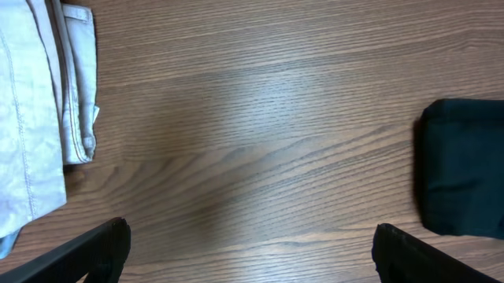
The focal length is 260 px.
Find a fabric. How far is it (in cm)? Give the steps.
Pixel: (461, 152)
Edges: (460, 99), (460, 234)
Span in pixels = 234 - 99 = 135 px
Physical span ~ 16.7 cm
Distance from the camera = focal length * physical span / span in pixels = 260 * 16.7 / 135 = 32.2 cm
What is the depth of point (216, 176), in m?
0.306
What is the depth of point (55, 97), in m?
0.236
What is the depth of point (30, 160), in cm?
22.8
